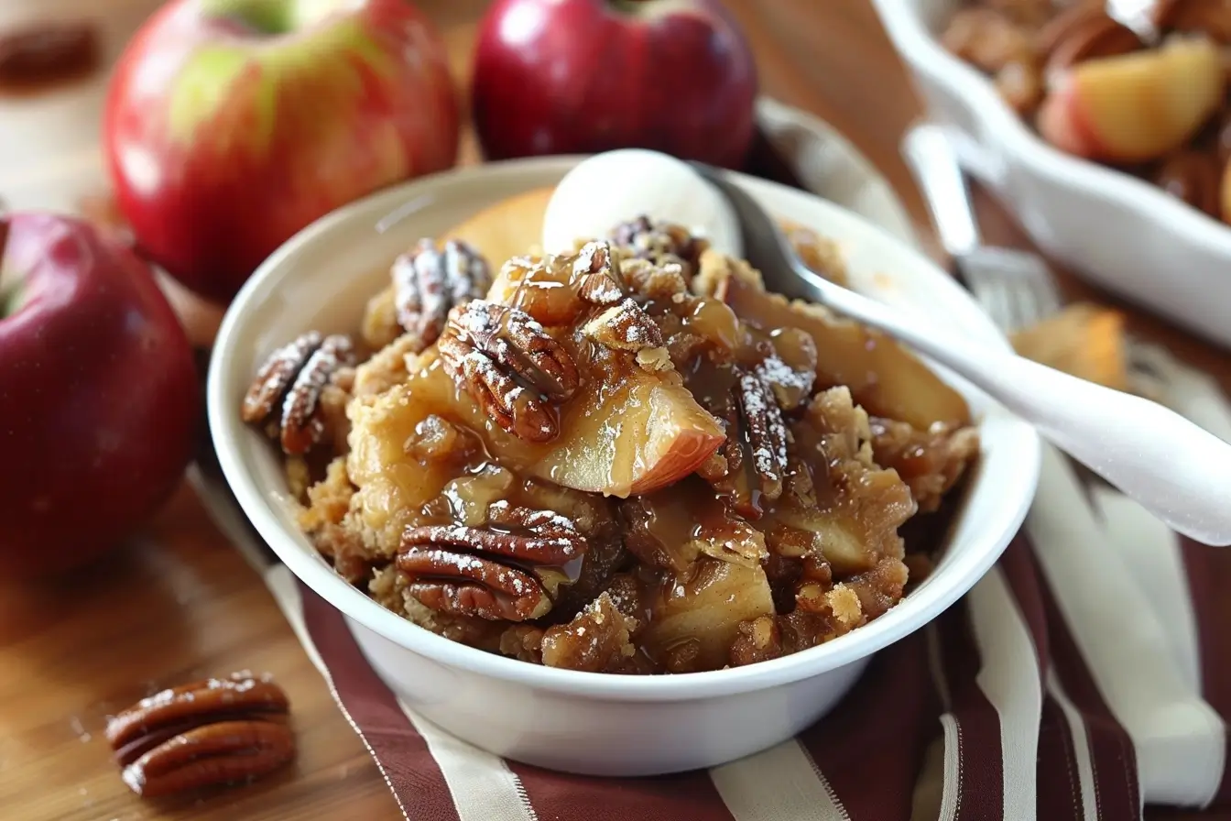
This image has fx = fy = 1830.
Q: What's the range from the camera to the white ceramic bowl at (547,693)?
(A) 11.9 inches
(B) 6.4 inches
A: A
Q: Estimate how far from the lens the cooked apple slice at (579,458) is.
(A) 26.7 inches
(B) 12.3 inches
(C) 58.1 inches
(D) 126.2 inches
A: B
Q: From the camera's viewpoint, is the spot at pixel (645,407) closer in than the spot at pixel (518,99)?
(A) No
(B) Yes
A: B
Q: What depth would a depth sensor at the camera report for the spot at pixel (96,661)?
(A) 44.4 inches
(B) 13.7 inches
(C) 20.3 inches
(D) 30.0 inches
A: B
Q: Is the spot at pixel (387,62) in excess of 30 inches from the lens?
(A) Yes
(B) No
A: B
